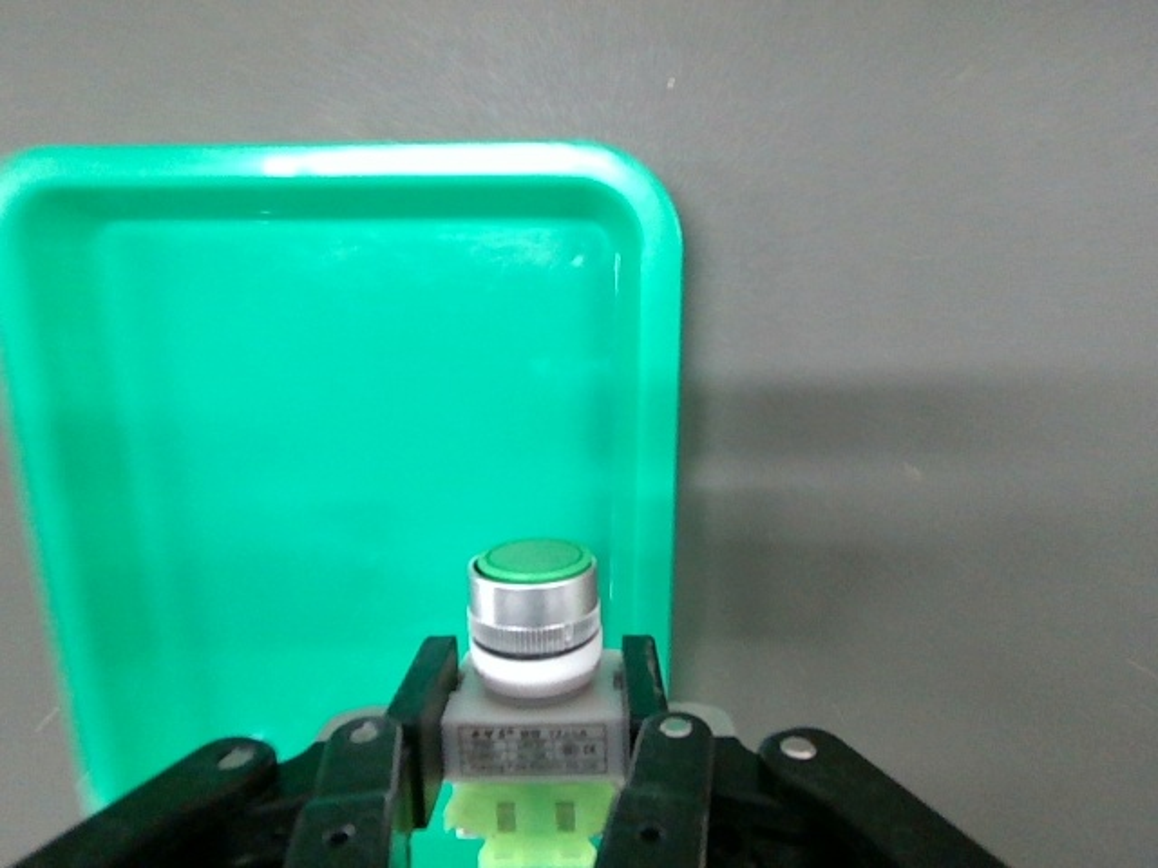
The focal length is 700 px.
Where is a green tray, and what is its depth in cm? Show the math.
Location: (312, 375)
Opposite edges: (22, 477), (673, 471)
Size in the image = √((673 - 22)² + (477 - 471)²) = 651 px
Physical size ≈ 26.5 cm
Distance from the camera = focal length × physical size / size in the image = 700 × 26.5 / 651 = 28.5 cm
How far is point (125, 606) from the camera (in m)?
0.315
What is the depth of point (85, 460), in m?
0.295
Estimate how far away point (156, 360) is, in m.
0.297
